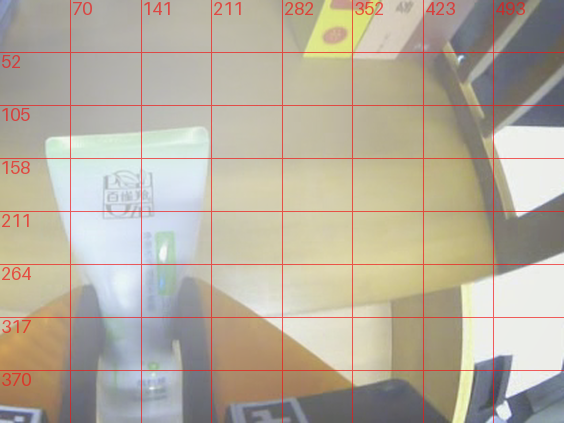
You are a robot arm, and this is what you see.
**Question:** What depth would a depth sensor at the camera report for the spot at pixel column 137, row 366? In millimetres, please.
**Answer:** 139 mm

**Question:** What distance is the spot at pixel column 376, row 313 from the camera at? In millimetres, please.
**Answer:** 360 mm

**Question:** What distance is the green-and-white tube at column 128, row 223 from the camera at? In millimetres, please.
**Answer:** 115 mm

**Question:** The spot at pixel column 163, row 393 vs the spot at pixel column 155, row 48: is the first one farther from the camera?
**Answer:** No

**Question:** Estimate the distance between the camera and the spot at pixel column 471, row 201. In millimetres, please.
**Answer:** 287 mm

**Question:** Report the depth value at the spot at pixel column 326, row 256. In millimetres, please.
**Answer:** 249 mm

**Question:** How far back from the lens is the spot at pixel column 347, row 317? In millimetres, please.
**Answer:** 355 mm

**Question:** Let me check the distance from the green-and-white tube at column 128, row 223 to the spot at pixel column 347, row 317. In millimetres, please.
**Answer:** 277 mm

